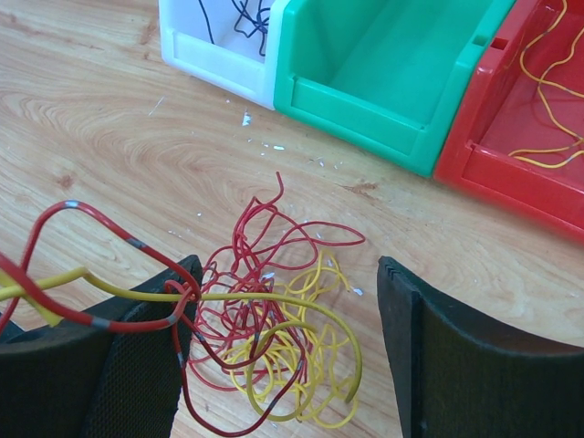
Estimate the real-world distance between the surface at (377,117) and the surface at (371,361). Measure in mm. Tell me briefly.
Best guess: 147 millimetres.

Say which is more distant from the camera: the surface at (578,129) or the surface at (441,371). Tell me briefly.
The surface at (578,129) is the more distant one.

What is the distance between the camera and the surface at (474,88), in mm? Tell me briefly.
Roughly 193 millimetres.

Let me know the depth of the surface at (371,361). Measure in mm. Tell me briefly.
Somewhere near 230 millimetres.

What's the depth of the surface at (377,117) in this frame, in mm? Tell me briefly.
I'd estimate 237 millimetres.

